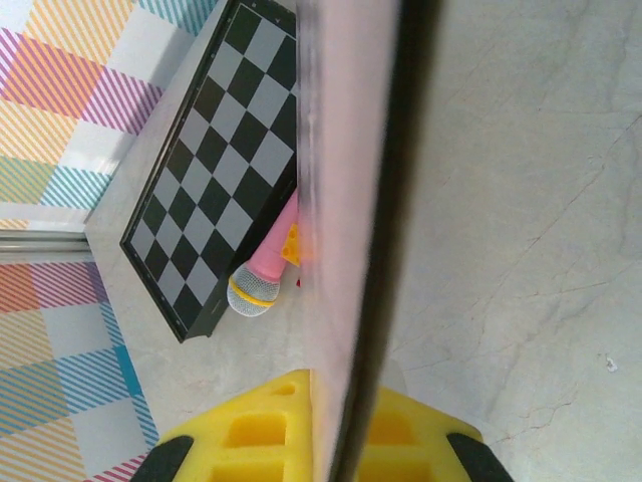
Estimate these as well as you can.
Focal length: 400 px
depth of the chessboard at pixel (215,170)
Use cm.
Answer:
42.0 centimetres.
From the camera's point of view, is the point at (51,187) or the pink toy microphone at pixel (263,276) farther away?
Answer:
The point at (51,187).
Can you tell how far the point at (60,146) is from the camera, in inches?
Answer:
21.6 inches.
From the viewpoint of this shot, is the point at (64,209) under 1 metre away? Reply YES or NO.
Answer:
YES.
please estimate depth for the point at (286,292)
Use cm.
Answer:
41.4 centimetres.
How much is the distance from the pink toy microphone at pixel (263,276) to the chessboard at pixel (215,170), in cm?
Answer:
13.0 centimetres.
